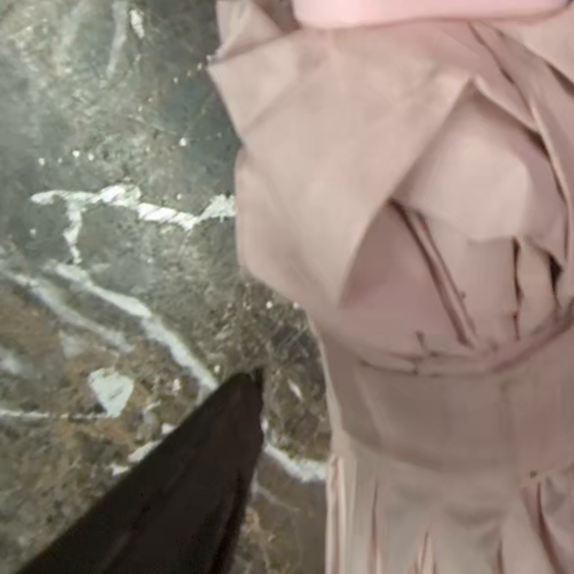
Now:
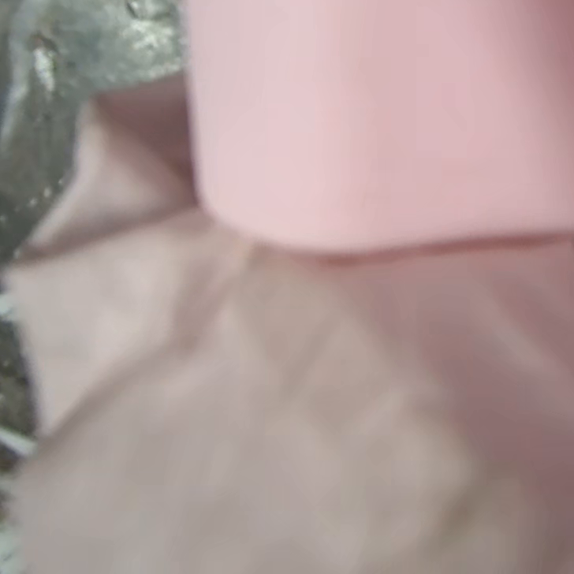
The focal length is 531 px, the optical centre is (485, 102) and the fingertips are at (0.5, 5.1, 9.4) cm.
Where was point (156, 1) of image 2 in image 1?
out of view
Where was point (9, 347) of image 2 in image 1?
[112, 227]
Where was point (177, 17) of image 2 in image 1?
out of view
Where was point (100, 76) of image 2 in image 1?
[172, 24]
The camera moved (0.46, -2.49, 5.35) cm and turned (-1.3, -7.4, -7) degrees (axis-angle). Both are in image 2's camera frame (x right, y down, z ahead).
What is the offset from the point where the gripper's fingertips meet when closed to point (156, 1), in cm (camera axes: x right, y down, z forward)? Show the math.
Match in image 1: out of view, so can't triangulate
Estimated depth ≈ 7.9 cm
Right of the camera = (x − centre x) × depth / focal length = (156 − 485) × 7.9 / 531 = -4.9 cm
Down from the camera = (y − centre y) × depth / focal length = (1 − 102) × 7.9 / 531 = -1.5 cm
Offset = (right, down, depth) − fingertips = (-4.9, -1.5, 7.9) − (0.5, 5.1, 9.4) = (-5.4, -6.6, -1.5) cm
If I closed now, would that point be between the fingertips? no
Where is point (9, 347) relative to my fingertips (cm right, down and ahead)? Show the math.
Match in image 1: (112, 227)
Lens distortion: small
Without the rotation = (112, 227) rotated by (1.3, 7.4, 7) degrees = (197, 167)
Disparity in x = 197 − 9 = 188 px
Pixels from centre = 197 − 485 = -288 px
Depth = (focal length × move right − pixels from centre × move ahead) / disparity = (531 × 0.46 − (-288) × 5.35) / 188 = (244.26 − (-1540.8)) / 188 = 1785.06 / 188 = 9.5 cm
Right of the camera ≈ -8.6 cm
Down from the camera ≈ 4.1 cm
Offset = (right, down, depth) − fingertips = (-8.6, 4.1, 9.5) − (0.5, 5.1, 9.4) = (-9.1, -1.0, 0.1) cm
If I closed now, would that point be between the fingertips? no
